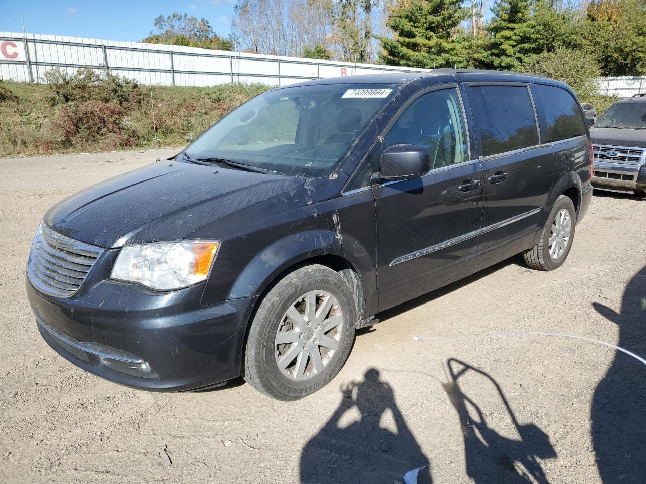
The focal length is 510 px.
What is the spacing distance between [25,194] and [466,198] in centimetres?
806

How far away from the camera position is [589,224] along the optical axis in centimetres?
754

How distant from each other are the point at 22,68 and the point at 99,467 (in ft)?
83.0

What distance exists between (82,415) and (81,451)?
0.34 meters

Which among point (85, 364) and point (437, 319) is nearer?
point (85, 364)

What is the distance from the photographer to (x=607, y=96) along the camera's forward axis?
33.1 meters

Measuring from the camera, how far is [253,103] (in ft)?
14.7

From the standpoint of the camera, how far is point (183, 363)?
8.53ft

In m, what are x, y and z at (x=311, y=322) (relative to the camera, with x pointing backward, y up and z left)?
(-3.05, -0.48, 0.07)

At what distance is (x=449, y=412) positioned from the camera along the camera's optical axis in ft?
9.86

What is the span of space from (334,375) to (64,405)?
5.37 feet

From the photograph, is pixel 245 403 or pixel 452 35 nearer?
pixel 245 403

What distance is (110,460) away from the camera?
2590 millimetres

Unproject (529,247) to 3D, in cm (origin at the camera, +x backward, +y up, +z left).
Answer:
(-501, -5, -204)

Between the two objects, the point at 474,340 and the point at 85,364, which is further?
the point at 474,340

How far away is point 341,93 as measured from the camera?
385 cm

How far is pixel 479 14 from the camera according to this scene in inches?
2018

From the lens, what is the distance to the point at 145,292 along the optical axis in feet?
8.34

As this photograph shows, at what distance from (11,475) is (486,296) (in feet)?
12.7

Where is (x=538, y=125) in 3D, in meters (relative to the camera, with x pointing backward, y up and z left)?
(-4.82, 1.10, -2.04)

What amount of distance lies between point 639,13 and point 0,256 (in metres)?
47.3

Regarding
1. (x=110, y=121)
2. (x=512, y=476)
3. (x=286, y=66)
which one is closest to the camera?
(x=512, y=476)

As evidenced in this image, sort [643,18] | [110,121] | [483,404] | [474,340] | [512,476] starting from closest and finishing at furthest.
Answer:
[512,476]
[483,404]
[474,340]
[110,121]
[643,18]
